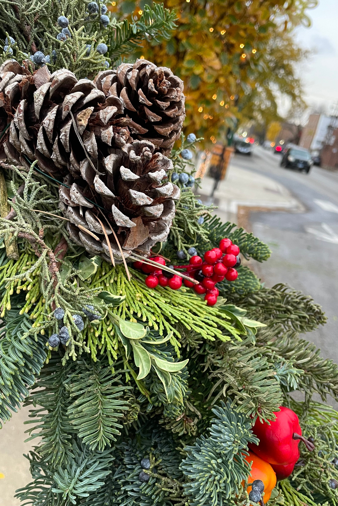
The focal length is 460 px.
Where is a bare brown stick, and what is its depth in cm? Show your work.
Location: (163, 267)
Edge pixels: (131, 254), (199, 282)
Span in pixels = sqrt((199 - 131)**2 + (282 - 254)**2) = 74 px
Actual span ~ 5.5 cm
Depth = focal length * actual span / span in pixels = 460 * 5.5 / 74 = 34.2 cm
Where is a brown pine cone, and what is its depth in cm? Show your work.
Location: (147, 100)
Edge pixels: (119, 67), (178, 137)
Span in pixels = sqrt((178 - 119)**2 + (137 - 67)**2) = 92 px
Actual span ~ 6.8 cm
Depth = focal length * actual span / span in pixels = 460 * 6.8 / 92 = 34.0 cm
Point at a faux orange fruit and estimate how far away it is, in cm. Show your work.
Location: (262, 474)
Edge pixels: (252, 451), (269, 498)
Span in pixels = sqrt((269 - 252)**2 + (498 - 451)**2) = 50 px
Actual span ~ 3.9 cm
Depth = focal length * actual span / span in pixels = 460 * 3.9 / 50 = 35.9 cm
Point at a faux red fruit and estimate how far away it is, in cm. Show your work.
Location: (279, 438)
Edge pixels: (266, 461), (294, 412)
Span in pixels = sqrt((294 - 266)**2 + (461 - 412)**2) = 56 px
Actual span ~ 4.5 cm
Depth = focal length * actual span / span in pixels = 460 * 4.5 / 56 = 37.0 cm
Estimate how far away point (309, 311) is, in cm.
44.9
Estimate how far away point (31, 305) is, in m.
0.33
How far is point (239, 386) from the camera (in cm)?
34.3
